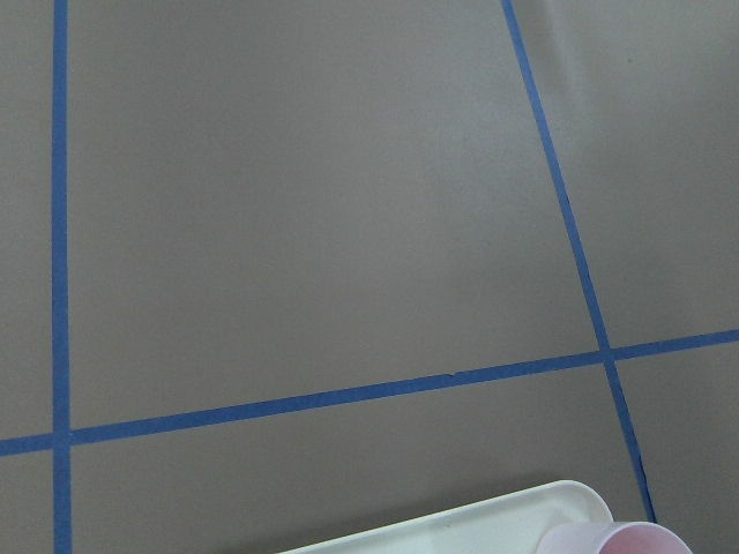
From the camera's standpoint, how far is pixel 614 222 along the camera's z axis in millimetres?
472

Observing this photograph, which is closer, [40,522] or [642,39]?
[40,522]

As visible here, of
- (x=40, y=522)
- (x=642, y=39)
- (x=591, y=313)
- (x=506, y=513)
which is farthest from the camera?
(x=642, y=39)

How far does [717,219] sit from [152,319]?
0.49 m

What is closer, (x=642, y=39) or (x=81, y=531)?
(x=81, y=531)

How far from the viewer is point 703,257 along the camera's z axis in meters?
0.48

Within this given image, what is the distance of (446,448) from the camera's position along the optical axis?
387mm

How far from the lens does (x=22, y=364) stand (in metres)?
0.35

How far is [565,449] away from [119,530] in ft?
1.02

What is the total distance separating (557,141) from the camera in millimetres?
486

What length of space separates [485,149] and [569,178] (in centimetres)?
8.1

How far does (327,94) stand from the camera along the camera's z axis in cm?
45.4

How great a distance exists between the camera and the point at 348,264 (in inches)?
16.27

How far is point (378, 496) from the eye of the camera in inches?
14.50

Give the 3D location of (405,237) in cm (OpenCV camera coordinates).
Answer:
(2.9, -3.4, 43.0)

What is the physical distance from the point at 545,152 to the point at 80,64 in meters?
0.39

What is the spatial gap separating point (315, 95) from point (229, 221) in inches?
5.31

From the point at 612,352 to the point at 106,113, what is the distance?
1.445 ft

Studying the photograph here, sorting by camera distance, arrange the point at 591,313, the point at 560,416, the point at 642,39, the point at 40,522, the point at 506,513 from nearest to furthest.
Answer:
the point at 40,522, the point at 506,513, the point at 560,416, the point at 591,313, the point at 642,39

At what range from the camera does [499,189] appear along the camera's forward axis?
0.46 metres

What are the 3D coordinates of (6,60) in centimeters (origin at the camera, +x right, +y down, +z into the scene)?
(-27.9, -16.8, 40.8)

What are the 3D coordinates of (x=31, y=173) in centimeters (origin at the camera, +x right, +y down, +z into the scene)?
(-24.4, -7.7, 38.7)

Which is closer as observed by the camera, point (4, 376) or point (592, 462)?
point (4, 376)
